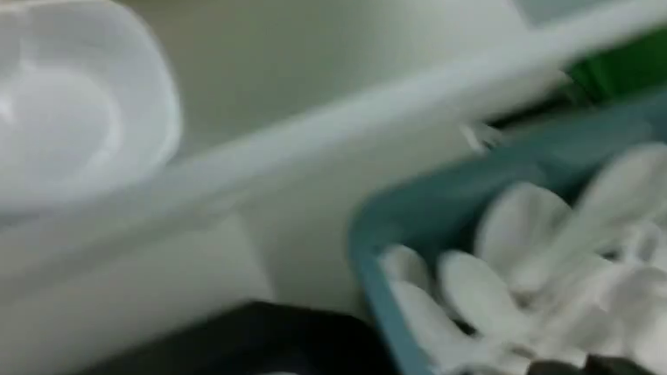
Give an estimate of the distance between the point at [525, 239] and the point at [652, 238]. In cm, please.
8.0
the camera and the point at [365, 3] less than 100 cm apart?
yep
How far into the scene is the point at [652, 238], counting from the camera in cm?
50.9
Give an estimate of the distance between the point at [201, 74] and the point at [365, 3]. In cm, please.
13.7
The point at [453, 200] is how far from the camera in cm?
48.9
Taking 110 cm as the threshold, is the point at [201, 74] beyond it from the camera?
nope
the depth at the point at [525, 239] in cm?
50.1
